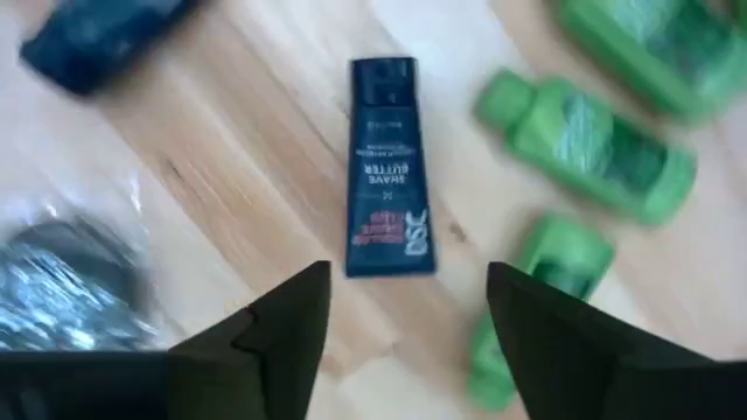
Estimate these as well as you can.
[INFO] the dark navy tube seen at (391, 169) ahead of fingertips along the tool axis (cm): 6
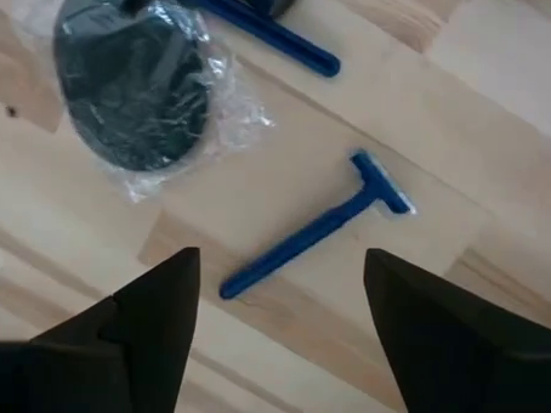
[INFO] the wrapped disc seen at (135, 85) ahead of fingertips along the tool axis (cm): 11
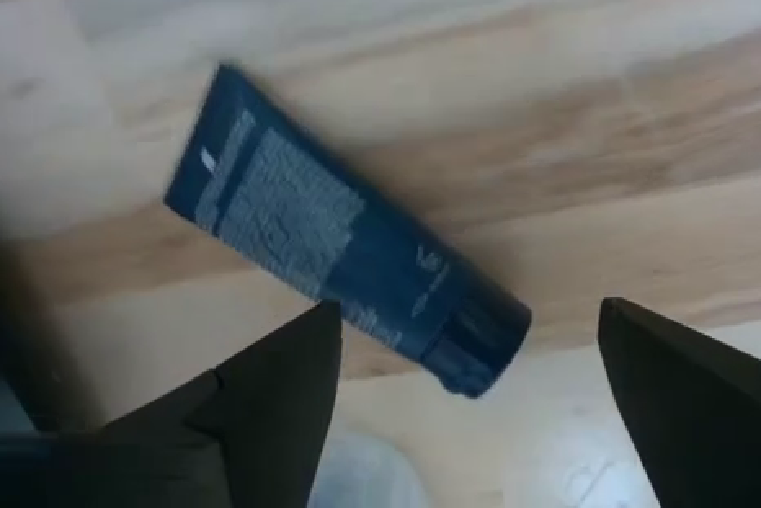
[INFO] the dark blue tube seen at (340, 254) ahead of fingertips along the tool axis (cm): 3
